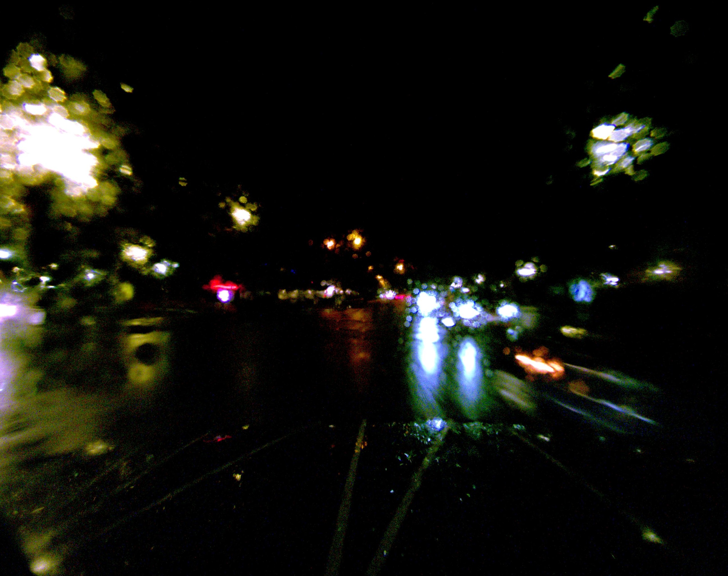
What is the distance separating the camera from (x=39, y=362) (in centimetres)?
673

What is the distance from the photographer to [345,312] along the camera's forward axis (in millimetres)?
20757

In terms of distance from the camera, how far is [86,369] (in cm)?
605

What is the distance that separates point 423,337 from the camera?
8.30 metres

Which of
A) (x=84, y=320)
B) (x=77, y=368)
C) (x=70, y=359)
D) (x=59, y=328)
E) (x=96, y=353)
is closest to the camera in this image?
(x=77, y=368)

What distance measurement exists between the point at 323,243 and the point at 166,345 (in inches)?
1750

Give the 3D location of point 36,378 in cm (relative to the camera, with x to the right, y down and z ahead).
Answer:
(-705, 187, 549)

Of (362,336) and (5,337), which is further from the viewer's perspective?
(5,337)

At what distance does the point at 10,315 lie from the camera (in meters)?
16.0

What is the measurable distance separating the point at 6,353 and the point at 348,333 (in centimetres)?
1069

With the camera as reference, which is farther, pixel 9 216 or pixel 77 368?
pixel 9 216

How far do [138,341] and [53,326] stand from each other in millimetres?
10321

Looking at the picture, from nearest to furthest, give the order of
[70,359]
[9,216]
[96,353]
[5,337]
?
[70,359] < [96,353] < [5,337] < [9,216]

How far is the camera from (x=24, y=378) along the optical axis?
5.45 meters

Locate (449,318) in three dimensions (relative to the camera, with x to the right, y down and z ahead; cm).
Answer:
(351, 115, 1069)

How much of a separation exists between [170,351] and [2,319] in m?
19.7

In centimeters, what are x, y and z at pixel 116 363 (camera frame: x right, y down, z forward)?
(-631, 184, 650)

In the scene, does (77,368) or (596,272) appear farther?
(596,272)

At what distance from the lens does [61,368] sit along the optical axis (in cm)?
620

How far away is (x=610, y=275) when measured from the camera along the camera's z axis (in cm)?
6226

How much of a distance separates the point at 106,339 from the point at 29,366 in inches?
173

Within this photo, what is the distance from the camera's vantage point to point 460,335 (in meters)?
8.59

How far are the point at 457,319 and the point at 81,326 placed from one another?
1934 centimetres
